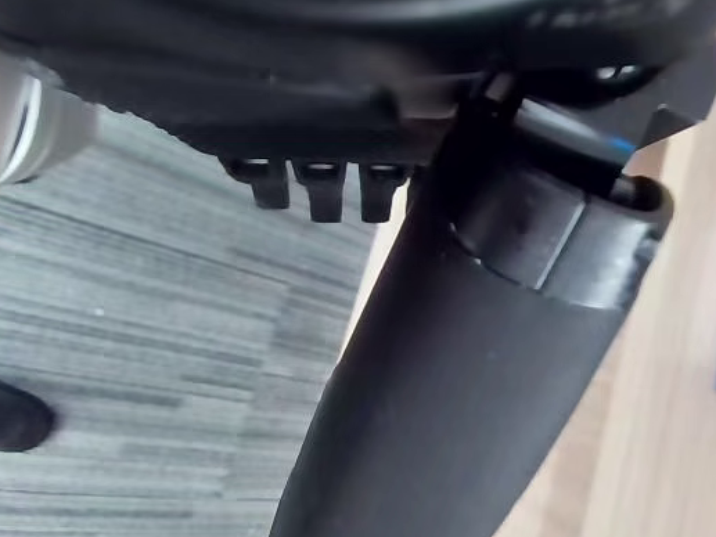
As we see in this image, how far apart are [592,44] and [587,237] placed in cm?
2.0

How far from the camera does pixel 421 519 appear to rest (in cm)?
5.7

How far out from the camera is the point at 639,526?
0.953 ft

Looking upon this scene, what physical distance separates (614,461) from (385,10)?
0.34 metres

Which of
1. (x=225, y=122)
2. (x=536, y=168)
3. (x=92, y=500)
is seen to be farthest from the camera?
(x=92, y=500)

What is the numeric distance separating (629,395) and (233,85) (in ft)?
1.11

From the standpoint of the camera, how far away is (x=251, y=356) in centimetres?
61.8

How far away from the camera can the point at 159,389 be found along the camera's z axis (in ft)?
1.85

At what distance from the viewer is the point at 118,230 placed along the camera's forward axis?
54.2 cm

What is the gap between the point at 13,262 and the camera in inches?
19.60

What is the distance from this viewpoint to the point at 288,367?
2.113 ft

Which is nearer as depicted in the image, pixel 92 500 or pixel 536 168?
pixel 536 168

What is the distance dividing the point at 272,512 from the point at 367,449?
690mm

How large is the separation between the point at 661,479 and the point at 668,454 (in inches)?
0.78

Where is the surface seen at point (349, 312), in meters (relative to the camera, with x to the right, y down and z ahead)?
(-0.014, 0.073, 0.689)

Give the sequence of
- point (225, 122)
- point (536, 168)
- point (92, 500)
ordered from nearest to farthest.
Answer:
point (536, 168) < point (225, 122) < point (92, 500)

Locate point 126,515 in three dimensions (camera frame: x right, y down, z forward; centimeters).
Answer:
(-29.8, 31.9, 55.1)

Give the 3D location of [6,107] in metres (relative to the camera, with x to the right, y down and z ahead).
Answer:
(-0.149, -0.069, 0.187)

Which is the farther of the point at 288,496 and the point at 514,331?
the point at 288,496

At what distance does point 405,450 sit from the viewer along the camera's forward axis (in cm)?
5.4

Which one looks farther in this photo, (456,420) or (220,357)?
(220,357)

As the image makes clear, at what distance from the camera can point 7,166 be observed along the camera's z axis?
0.712 ft

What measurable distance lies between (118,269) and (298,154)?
543 mm
